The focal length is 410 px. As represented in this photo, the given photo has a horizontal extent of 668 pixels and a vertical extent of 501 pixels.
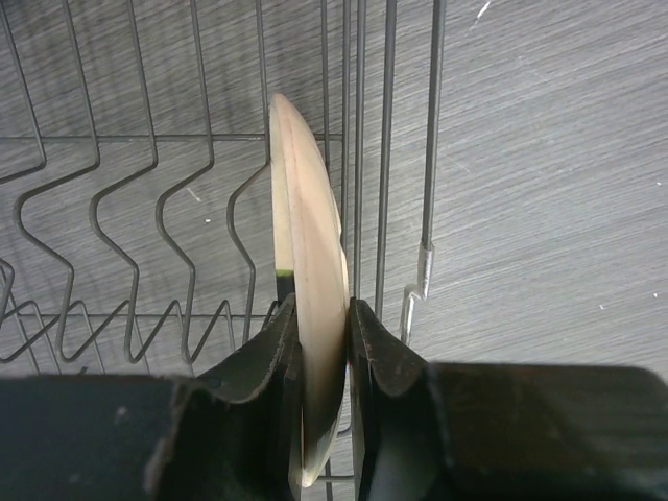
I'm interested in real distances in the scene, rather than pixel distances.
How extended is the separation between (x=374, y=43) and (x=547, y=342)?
22.8cm

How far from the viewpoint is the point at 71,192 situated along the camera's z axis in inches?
9.70

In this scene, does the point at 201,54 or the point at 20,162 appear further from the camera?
the point at 20,162

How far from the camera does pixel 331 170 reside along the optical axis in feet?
0.786

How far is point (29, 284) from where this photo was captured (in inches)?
10.75

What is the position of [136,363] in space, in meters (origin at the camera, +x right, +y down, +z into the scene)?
(-0.145, 0.081, 0.298)

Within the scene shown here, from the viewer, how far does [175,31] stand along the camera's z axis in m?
0.211

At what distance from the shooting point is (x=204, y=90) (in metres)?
0.221

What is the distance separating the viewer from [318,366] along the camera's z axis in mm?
111

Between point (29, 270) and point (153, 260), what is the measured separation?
86 millimetres

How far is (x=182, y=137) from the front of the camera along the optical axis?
23.3 centimetres

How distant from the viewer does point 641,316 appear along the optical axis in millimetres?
276

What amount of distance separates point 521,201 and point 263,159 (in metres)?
0.155

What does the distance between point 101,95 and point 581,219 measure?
28.9 cm

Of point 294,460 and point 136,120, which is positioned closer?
point 294,460

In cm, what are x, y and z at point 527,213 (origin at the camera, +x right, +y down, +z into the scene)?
(11.7, -2.4, 24.8)

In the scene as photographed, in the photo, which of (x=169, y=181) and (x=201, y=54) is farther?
(x=169, y=181)

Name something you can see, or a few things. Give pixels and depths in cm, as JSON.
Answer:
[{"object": "small cream-white bowl", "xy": [309, 219], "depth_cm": 11.8}]
